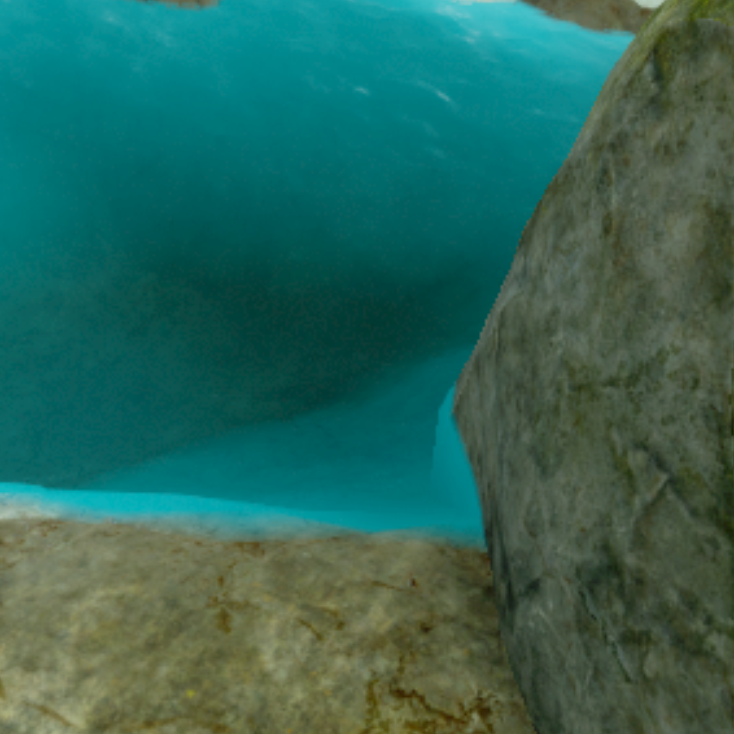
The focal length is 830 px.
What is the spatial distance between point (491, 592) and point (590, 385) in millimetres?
2331

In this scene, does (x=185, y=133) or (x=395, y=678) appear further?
(x=185, y=133)

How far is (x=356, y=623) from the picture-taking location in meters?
6.41

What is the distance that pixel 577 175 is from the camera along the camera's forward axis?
17.5ft

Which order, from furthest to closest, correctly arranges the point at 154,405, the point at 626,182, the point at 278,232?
the point at 278,232, the point at 154,405, the point at 626,182

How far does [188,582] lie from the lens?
21.7 ft

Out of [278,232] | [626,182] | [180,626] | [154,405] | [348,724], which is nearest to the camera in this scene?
[626,182]

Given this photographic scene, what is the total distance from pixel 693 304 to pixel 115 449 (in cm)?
1169

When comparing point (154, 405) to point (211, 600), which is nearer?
point (211, 600)

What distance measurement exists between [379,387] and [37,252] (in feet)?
22.9

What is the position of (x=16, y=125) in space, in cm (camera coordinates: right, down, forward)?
(-624, -449, 1585)

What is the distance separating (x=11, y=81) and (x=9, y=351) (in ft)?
16.0

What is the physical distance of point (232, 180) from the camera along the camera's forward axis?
16292 millimetres

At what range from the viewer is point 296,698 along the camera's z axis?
5991 millimetres

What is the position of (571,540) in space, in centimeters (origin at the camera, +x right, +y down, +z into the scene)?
(131, 107, 524)

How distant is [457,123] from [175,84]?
5.67 metres

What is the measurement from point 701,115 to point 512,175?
1294cm

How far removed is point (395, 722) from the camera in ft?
19.4

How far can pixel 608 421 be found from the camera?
4956mm

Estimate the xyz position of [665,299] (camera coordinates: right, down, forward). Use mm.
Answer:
(1695, -386, 4485)

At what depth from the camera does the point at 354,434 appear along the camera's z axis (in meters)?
12.1

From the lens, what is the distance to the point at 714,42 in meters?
4.02

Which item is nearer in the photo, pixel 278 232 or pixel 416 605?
pixel 416 605
